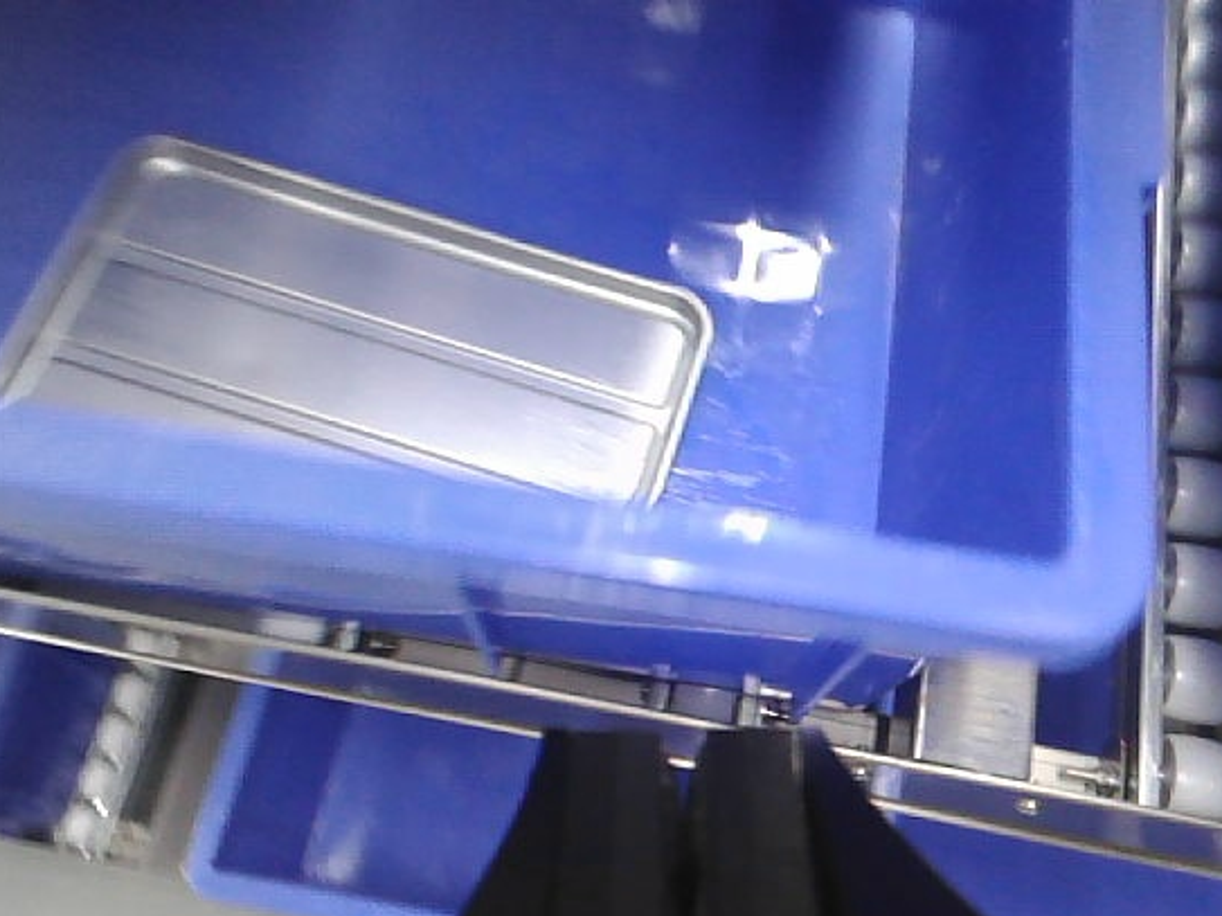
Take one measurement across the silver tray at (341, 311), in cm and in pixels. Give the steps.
Physical size ≈ 24.2 cm
Edge pixels: (52, 266), (699, 368)
Size in pixels = √((699 - 52)² + (368 - 266)²) = 655 px
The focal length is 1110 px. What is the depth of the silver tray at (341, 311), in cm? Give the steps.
Depth = focal length · physical size / size in pixels = 1110 · 24.2 / 655 = 41.0 cm
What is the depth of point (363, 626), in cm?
36.4
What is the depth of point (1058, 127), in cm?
28.0
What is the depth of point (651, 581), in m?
0.216
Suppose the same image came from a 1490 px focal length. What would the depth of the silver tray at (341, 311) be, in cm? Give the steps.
Depth = focal length · physical size / size in pixels = 1490 · 24.2 / 655 = 55.1 cm
